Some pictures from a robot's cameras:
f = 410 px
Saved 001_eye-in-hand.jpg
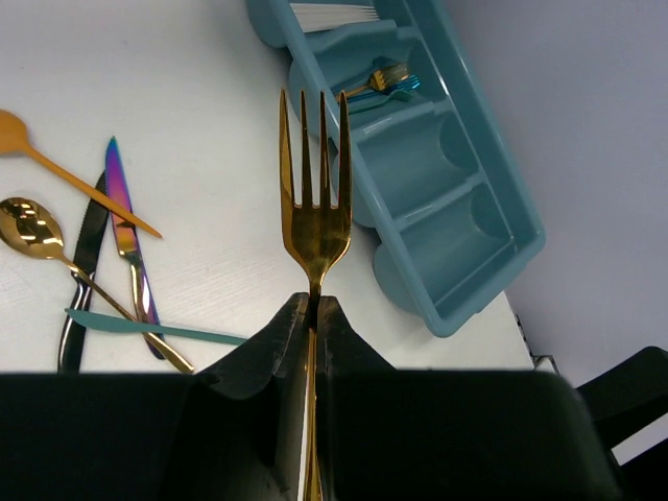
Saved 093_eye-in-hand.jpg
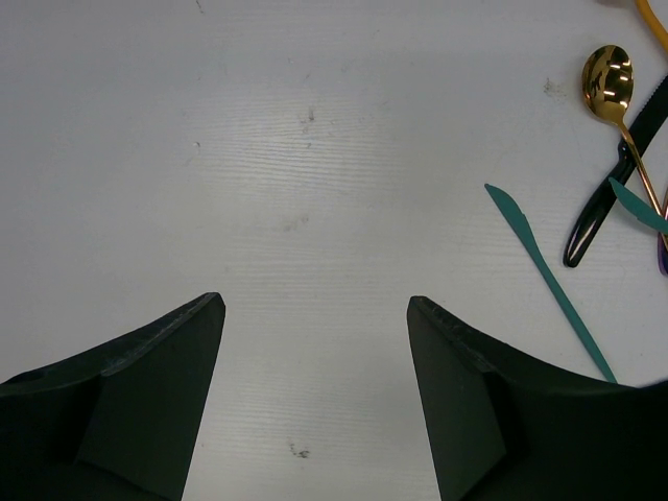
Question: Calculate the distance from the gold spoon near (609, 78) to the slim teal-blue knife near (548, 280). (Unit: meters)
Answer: Estimated: 0.155 m.

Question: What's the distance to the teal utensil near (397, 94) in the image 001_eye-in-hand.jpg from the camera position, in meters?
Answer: Around 0.603 m.

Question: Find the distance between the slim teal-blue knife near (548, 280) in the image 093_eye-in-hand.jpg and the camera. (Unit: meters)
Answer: Depth: 0.321 m.

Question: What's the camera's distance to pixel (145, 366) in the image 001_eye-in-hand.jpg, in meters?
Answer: It's roughly 0.368 m from the lens.

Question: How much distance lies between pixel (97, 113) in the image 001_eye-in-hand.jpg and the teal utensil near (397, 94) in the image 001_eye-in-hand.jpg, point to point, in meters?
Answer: They're about 0.402 m apart.

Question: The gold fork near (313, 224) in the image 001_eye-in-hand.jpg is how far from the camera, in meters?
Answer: 0.139 m from the camera.

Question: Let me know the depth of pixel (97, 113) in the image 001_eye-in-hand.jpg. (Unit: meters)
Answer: The depth is 0.386 m.

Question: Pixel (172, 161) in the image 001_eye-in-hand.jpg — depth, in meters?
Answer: That's 0.417 m.

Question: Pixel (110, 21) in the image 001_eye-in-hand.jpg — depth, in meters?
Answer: Approximately 0.409 m.

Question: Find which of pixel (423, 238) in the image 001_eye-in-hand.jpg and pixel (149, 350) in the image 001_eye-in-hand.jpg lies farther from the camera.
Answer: My answer is pixel (423, 238) in the image 001_eye-in-hand.jpg.

